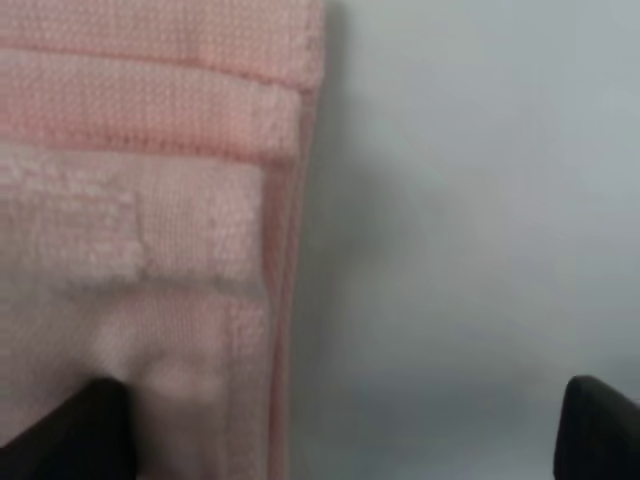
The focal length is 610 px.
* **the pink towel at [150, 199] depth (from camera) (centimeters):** 9.6
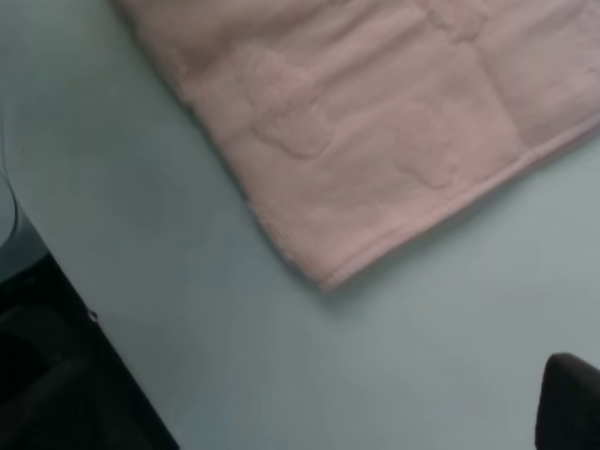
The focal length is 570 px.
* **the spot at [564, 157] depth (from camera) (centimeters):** 26.8
